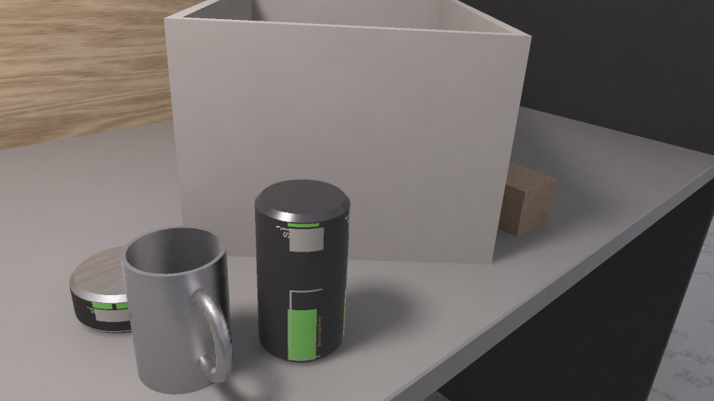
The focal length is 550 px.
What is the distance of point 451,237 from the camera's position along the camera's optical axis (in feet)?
1.754

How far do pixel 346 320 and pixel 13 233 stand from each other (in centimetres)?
35.8

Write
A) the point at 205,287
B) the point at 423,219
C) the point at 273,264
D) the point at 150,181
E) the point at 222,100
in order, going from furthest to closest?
1. the point at 150,181
2. the point at 423,219
3. the point at 222,100
4. the point at 273,264
5. the point at 205,287

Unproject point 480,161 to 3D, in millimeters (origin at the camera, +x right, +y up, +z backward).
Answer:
(113, 35, -502)

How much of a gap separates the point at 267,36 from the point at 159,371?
0.879ft

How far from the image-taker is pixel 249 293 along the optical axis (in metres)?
0.483

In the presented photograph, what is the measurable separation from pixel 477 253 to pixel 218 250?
26.8 cm

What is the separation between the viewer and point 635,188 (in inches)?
29.56

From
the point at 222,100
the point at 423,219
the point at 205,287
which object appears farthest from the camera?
the point at 423,219

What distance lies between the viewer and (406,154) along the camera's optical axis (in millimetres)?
497

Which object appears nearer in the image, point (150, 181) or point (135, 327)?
point (135, 327)

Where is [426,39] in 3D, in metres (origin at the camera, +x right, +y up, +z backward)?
(0.057, 0.133, -0.455)

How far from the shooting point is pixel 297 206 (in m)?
0.366

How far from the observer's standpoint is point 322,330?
1.297 feet

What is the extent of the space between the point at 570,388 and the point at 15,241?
111.4 cm

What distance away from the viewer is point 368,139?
1.609 feet

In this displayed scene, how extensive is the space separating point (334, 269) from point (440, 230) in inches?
7.07

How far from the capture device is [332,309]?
1.293 ft

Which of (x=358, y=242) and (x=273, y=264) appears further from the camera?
(x=358, y=242)

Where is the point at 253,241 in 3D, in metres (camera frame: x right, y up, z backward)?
(-0.099, -0.039, -0.531)

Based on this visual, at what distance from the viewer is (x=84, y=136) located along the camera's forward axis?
0.828 metres

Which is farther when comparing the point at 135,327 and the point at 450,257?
the point at 450,257

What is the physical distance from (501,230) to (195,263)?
35.2 centimetres
